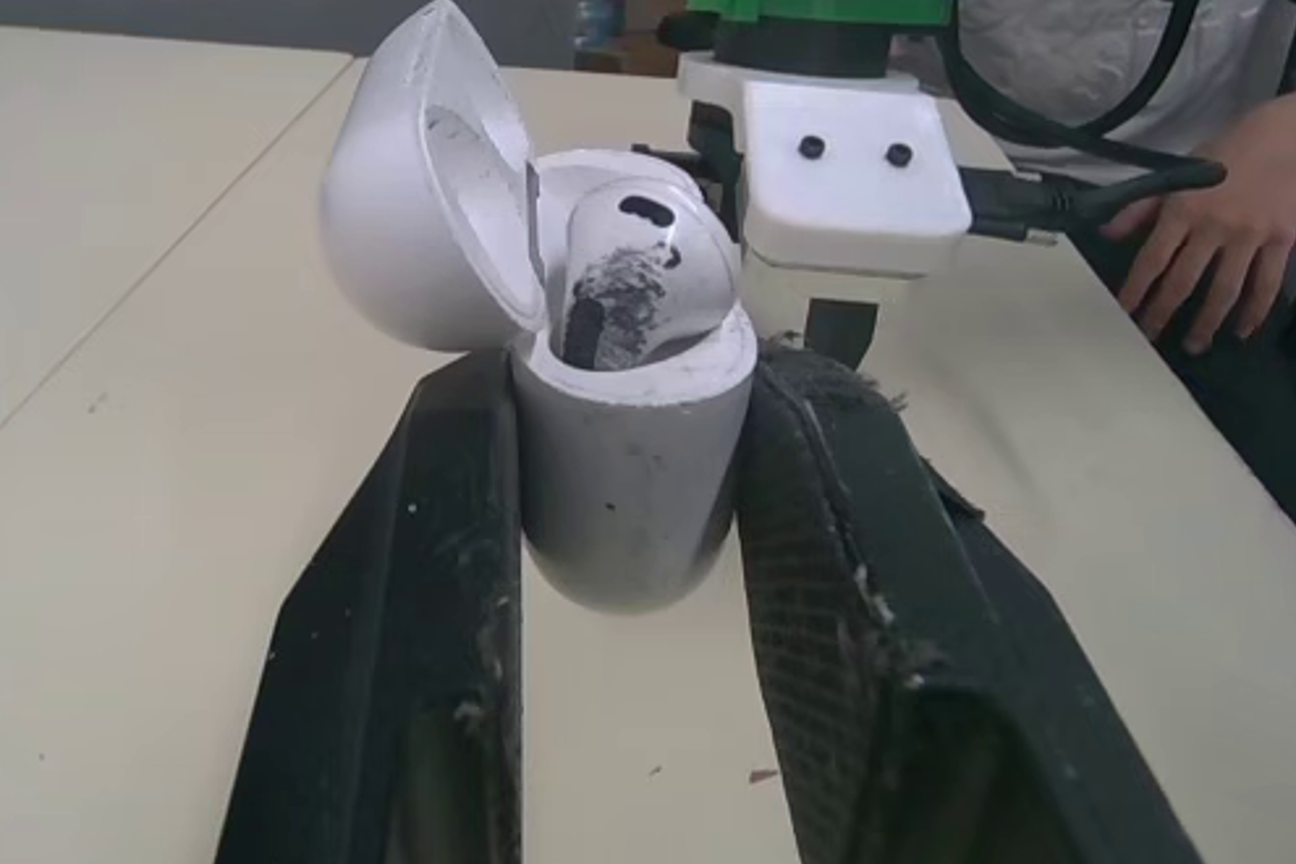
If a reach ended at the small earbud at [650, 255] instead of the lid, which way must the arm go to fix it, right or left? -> Left
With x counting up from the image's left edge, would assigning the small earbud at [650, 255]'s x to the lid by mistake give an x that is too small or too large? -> Too large
